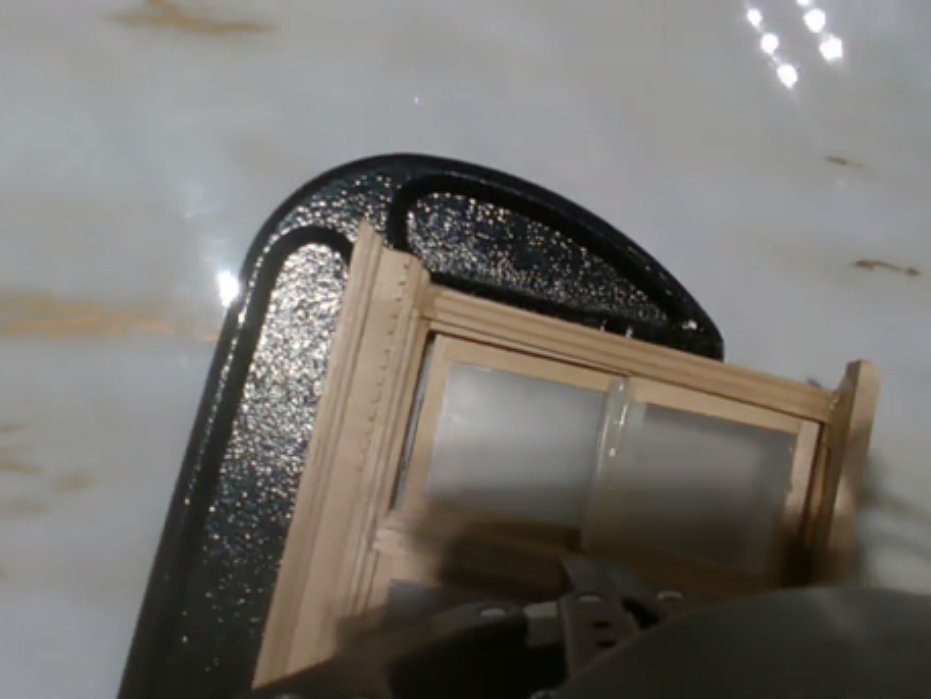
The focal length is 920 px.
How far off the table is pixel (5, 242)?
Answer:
approximately 0.000 m
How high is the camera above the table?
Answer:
approximately 0.275 m
